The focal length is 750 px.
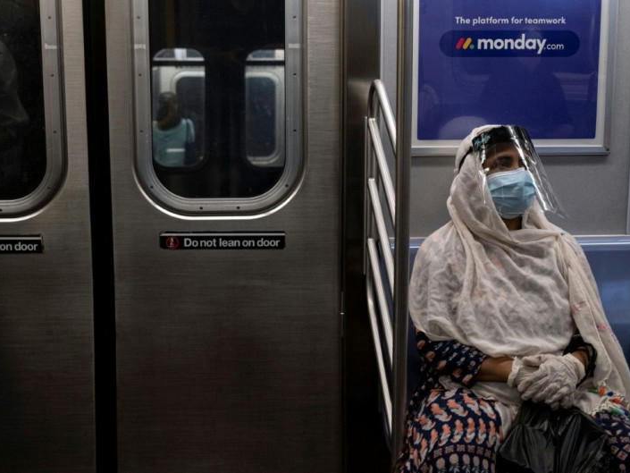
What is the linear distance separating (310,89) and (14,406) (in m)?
1.66

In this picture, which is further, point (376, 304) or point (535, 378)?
point (376, 304)

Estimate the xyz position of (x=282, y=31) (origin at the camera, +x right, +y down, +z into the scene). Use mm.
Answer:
(-120, -764, 2802)

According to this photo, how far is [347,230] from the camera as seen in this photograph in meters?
2.86

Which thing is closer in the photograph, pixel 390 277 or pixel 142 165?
pixel 390 277

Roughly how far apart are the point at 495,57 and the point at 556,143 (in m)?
0.42

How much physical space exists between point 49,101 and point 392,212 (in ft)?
4.50

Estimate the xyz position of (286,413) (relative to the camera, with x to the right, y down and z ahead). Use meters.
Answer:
(-0.11, 0.69, 2.93)

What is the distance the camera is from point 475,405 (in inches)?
98.3

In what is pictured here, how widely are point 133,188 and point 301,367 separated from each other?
0.94m

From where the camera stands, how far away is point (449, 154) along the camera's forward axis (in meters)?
2.97

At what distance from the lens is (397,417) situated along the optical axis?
2.17m

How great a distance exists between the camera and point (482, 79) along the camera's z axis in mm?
2959

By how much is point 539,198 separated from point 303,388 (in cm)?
114

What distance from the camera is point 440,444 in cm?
240

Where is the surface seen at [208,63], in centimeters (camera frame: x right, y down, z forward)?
(-40, -64, 280)

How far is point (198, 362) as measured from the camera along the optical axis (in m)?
2.91

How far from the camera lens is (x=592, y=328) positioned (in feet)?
8.63

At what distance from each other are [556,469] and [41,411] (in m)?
1.89

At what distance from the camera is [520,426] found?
8.01 ft

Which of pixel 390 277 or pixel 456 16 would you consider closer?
pixel 390 277
